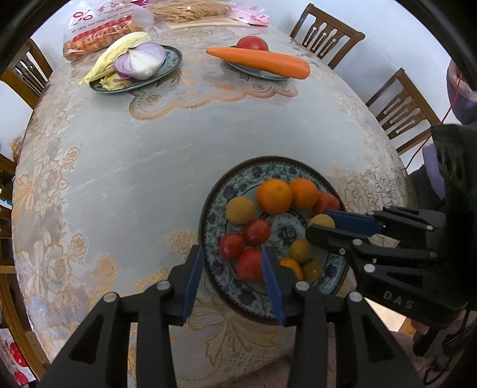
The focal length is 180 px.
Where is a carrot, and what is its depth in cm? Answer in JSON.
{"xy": [283, 65], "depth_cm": 23.7}
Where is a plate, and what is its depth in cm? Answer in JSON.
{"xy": [247, 298], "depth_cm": 15.3}
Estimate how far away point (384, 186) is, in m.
0.261
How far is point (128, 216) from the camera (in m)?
0.168
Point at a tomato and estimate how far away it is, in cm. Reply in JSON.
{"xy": [257, 229], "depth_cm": 16.2}
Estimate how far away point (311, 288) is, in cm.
7.1
